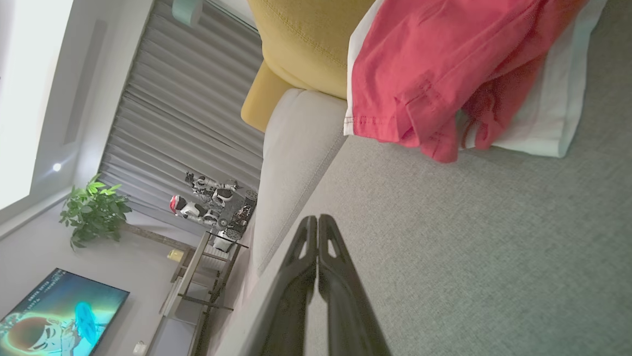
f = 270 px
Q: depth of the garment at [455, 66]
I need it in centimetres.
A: 14.6 centimetres, roughly.
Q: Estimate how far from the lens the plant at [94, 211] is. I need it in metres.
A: Close to 2.930 metres.
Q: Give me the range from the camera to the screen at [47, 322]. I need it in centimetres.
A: It's about 197.8 centimetres away.
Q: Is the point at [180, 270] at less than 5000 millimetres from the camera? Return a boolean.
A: True
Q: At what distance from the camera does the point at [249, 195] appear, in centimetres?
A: Roughly 358.0 centimetres.
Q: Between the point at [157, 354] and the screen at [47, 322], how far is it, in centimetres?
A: About 93.5 centimetres apart.
